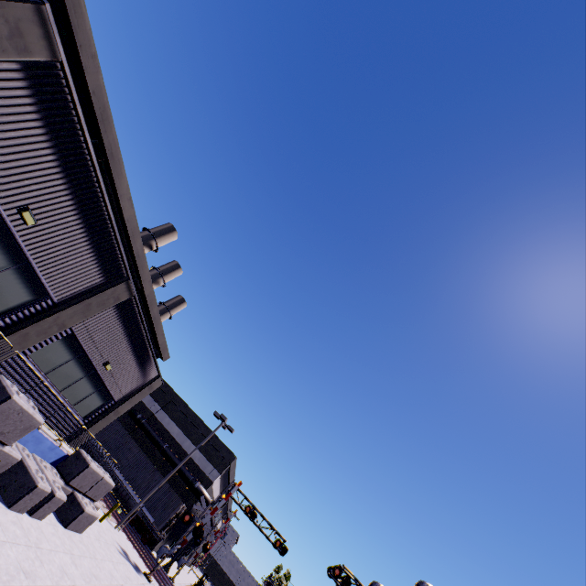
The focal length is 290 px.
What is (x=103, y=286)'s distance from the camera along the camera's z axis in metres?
11.3

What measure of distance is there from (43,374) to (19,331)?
2.79 m

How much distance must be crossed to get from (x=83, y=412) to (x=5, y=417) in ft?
24.1

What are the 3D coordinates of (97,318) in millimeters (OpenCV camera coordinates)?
(-7933, 1022, 11891)

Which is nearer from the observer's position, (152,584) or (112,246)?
(112,246)

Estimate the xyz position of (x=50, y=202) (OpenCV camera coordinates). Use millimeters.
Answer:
(-6974, -2597, 8438)

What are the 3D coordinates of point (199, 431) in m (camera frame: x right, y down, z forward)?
(-11.52, 17.03, 35.97)

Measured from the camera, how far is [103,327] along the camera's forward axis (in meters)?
12.4

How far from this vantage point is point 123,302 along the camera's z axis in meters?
12.5

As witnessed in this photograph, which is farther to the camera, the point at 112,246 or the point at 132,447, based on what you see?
the point at 132,447

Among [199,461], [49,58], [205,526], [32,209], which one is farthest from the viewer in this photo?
[199,461]

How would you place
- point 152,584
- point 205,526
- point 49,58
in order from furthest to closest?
1. point 205,526
2. point 152,584
3. point 49,58

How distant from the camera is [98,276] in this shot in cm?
1091

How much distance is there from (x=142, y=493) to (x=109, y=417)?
16896 millimetres

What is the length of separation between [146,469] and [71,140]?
30691 mm

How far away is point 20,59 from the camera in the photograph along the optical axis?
251 inches

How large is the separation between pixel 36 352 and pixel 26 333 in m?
1.45

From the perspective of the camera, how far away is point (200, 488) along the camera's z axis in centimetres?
3091

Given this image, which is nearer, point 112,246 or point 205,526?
point 112,246

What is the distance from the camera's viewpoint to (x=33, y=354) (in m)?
10.7

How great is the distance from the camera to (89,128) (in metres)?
14.9

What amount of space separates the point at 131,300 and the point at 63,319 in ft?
8.58

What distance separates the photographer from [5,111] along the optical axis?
6.75 metres
